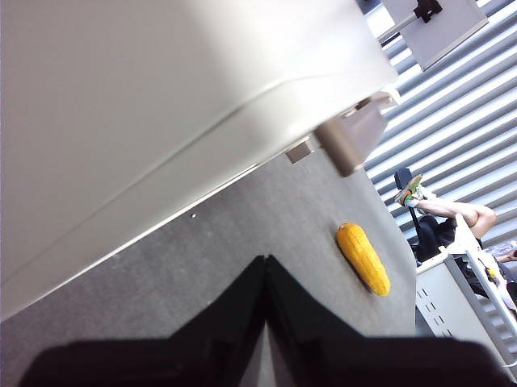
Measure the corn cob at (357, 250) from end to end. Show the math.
True size ≈ 13.4 cm
Edge pixels: (343, 224), (383, 296)
Size in the image = √((383 − 343)² + (296 − 224)²) = 82 px
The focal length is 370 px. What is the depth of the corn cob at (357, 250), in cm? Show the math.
Depth = focal length × true size ÷ size in the image = 370 × 13.4 ÷ 82 = 60.5 cm
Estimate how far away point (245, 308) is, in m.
0.092
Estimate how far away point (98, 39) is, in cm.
9.3
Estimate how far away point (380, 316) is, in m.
0.595
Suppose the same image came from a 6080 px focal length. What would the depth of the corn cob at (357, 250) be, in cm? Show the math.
Depth = focal length × true size ÷ size in the image = 6080 × 13.4 ÷ 82 = 993.6 cm
